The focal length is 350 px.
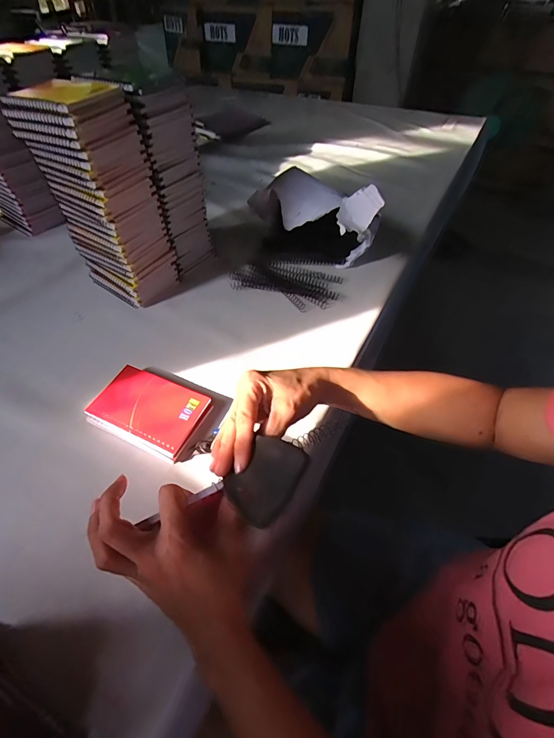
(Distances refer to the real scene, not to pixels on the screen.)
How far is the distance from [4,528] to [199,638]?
24.1 centimetres

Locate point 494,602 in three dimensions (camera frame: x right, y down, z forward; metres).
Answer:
(0.154, 0.165, 0.272)

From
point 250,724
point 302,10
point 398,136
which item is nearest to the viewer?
point 250,724

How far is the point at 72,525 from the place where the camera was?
359 mm

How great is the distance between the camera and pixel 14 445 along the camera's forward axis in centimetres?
40.4

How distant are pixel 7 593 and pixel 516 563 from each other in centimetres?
41.9

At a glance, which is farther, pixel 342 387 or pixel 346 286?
pixel 346 286

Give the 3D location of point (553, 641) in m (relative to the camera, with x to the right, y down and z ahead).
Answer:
(0.166, 0.163, 0.234)

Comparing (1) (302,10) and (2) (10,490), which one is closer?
(2) (10,490)

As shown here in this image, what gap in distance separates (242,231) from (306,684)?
0.692 m

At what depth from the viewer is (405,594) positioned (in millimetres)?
449

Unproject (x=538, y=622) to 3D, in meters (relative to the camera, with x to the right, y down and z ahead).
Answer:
(0.164, 0.158, 0.244)

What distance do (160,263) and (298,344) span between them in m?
0.259

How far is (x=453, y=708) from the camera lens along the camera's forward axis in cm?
27.4

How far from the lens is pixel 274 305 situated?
564 millimetres

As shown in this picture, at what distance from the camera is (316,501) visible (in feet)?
1.652

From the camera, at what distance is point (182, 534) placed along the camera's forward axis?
26.8 cm

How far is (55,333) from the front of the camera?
50.6cm

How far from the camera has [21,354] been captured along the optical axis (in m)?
0.476

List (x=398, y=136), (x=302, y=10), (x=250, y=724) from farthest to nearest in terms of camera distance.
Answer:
(x=302, y=10)
(x=398, y=136)
(x=250, y=724)

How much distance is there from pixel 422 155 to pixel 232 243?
657 millimetres

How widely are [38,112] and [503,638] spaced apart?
0.645m

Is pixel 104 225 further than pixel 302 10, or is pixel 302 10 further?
pixel 302 10
